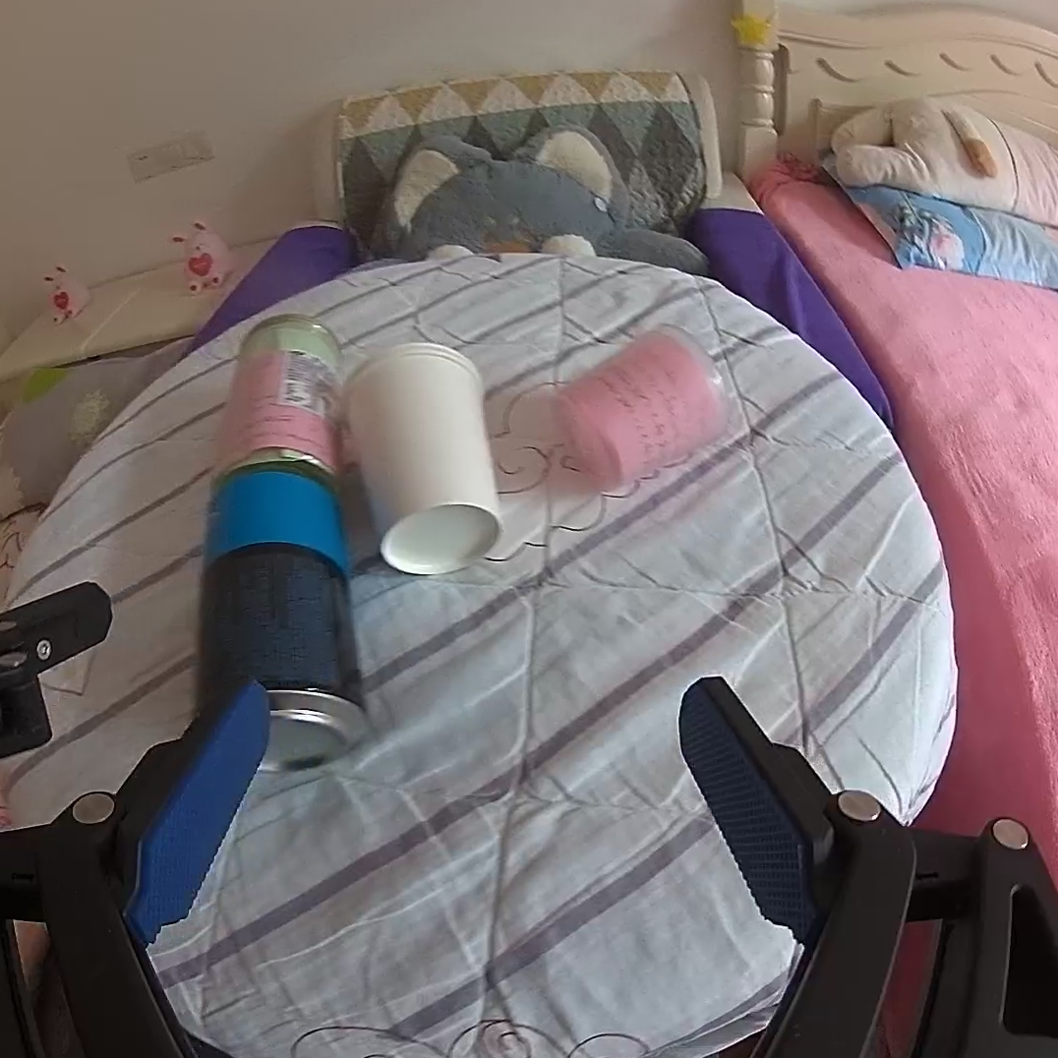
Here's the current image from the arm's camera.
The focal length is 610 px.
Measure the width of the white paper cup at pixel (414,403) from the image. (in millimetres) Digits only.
58

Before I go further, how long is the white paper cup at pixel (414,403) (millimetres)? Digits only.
110

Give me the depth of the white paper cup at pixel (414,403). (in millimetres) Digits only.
270

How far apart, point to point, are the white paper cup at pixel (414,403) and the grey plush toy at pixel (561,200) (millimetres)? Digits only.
764

